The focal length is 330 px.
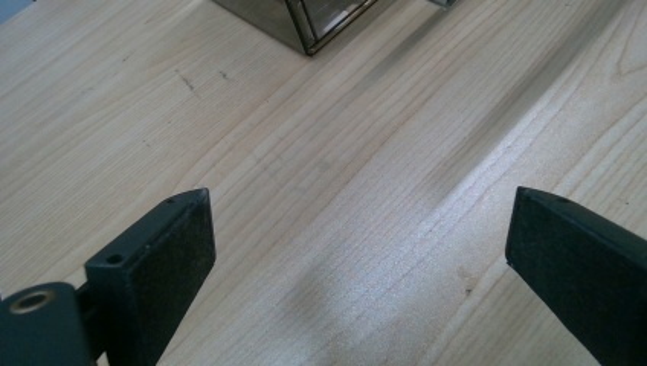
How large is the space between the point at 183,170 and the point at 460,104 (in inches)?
5.72

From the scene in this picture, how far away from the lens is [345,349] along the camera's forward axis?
0.12 meters

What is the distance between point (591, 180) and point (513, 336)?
6.6 centimetres

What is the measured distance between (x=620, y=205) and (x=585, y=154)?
0.02 meters

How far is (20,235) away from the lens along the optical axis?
18.9 cm

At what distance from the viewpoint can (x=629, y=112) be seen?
0.13m

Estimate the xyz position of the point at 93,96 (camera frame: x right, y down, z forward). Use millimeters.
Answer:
(-165, -62, 236)

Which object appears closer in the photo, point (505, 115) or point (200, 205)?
point (200, 205)

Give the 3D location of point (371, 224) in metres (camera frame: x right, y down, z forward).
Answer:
(0.020, 0.017, 0.139)

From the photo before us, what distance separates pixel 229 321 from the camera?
135mm

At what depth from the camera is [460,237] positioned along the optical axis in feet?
0.42

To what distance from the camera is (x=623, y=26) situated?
0.15 metres

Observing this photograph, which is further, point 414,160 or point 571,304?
point 414,160

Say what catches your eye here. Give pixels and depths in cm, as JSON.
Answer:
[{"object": "box", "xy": [305, 23], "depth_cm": 17.7}]

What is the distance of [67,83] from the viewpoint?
0.25 metres

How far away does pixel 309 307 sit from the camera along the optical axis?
13.0cm

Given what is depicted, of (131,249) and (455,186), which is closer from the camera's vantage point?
(131,249)

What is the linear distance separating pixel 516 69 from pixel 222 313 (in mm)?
173
